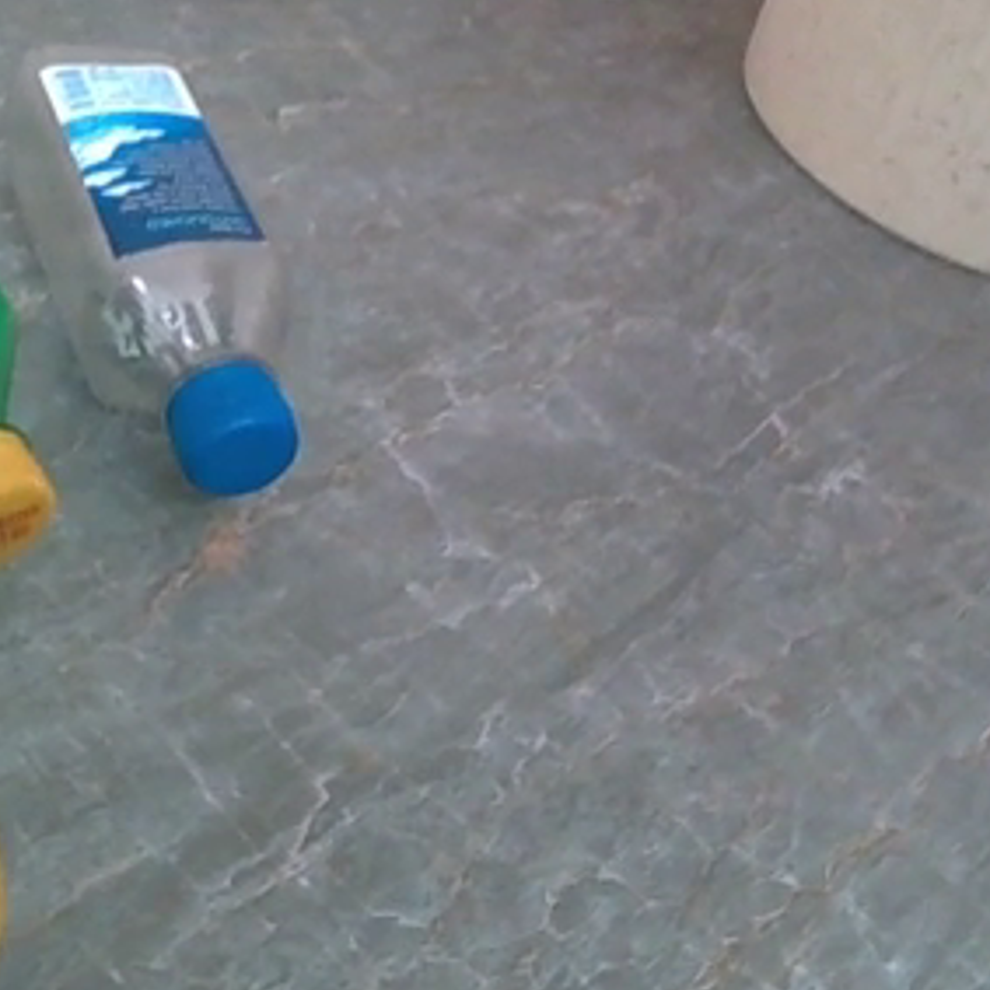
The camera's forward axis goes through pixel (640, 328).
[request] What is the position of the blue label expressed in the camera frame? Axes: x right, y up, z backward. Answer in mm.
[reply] (-132, 41, -375)
